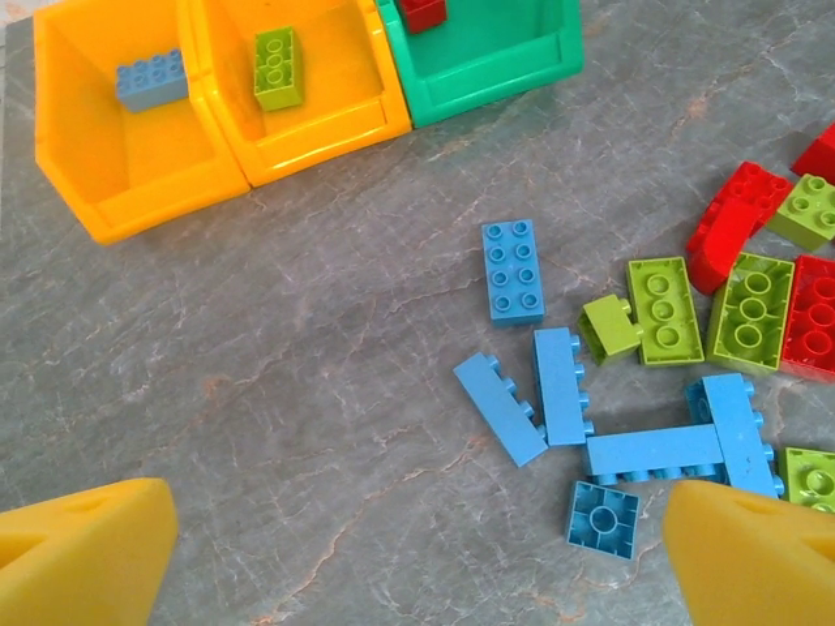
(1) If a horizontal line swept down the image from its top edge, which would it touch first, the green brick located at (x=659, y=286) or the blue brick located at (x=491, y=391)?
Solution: the green brick
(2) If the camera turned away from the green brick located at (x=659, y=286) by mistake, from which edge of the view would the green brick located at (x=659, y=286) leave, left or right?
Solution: right
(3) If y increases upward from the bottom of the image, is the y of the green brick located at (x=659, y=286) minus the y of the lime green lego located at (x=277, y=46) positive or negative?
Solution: negative
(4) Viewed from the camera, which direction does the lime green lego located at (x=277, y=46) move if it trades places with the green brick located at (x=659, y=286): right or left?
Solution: right
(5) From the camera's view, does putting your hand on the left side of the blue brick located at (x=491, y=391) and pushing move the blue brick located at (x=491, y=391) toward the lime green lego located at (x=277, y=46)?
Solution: no
